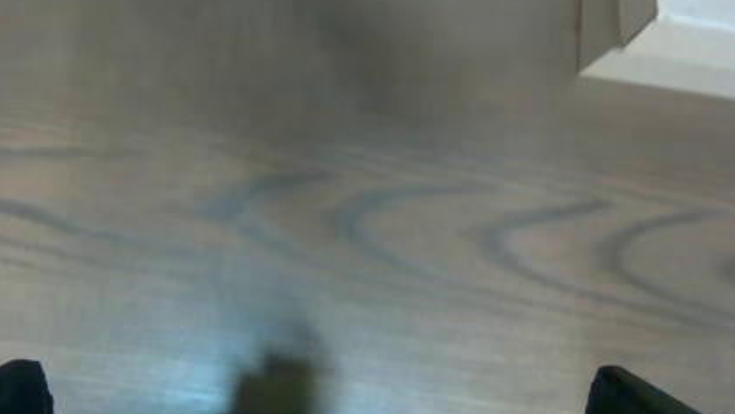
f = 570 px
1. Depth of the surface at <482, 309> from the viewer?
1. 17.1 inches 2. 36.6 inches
1.
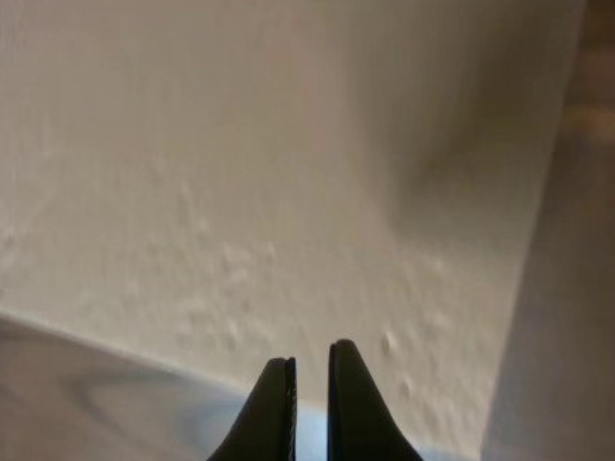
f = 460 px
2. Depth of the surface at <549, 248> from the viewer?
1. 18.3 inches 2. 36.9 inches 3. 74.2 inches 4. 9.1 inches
4.
